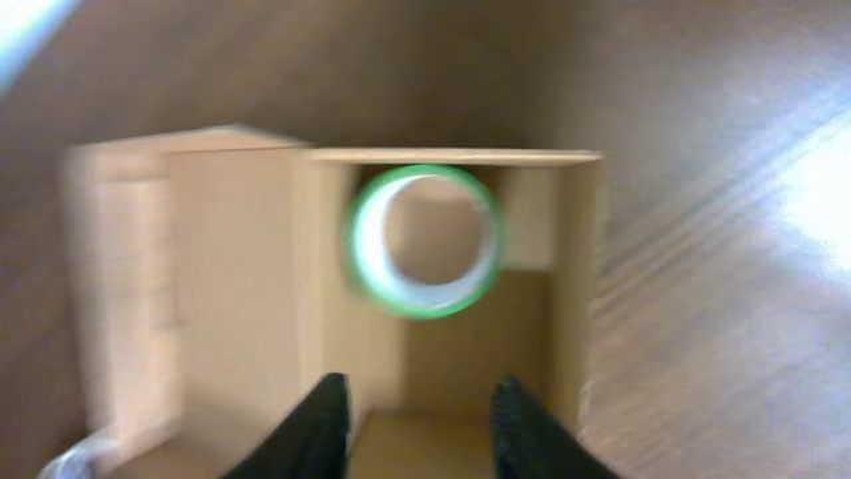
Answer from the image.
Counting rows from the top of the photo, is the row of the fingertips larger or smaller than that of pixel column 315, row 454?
smaller

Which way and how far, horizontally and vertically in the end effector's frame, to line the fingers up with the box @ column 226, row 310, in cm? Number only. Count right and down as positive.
-11.5, 7.3

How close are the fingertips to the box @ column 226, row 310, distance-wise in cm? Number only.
19.1

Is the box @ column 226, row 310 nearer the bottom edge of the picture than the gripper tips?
no

